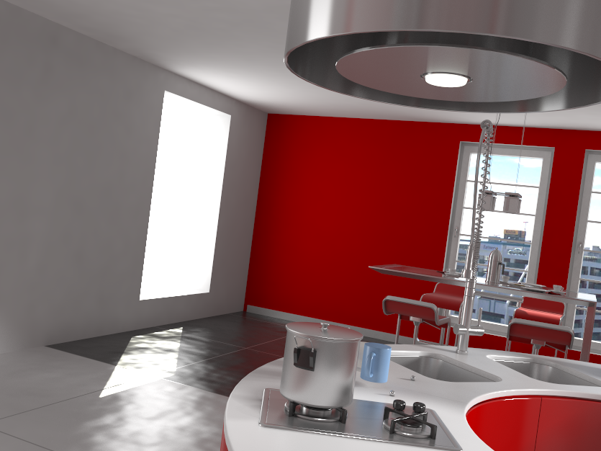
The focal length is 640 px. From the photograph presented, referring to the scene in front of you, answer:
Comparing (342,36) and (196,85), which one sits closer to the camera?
(342,36)

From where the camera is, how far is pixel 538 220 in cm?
703

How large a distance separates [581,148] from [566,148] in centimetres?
15

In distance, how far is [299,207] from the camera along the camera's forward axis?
8.07 m

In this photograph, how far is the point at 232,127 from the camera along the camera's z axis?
7.56m

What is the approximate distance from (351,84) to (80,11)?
3673 mm

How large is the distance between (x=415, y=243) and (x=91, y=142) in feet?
12.6

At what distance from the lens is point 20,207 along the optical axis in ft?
16.0

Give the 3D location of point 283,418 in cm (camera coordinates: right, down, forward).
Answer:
(-4, 44, 146)

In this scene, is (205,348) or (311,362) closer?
(311,362)

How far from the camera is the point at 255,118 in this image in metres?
8.02

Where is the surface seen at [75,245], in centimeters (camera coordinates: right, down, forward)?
(-194, 17, 544)

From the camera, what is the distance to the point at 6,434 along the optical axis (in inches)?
132

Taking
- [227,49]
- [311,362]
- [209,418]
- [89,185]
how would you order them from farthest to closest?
[89,185] > [227,49] > [209,418] > [311,362]

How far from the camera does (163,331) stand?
254 inches

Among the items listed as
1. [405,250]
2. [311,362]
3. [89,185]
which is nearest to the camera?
[311,362]

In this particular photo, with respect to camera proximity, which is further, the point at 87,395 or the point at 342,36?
the point at 87,395

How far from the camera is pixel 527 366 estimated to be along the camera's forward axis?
2.68 meters

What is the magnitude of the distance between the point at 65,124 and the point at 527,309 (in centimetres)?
440

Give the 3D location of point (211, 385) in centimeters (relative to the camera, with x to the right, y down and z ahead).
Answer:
(-67, 119, 476)

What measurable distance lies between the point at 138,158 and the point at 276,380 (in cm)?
463

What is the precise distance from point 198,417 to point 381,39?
331 centimetres

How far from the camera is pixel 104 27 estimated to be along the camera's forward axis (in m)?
4.92
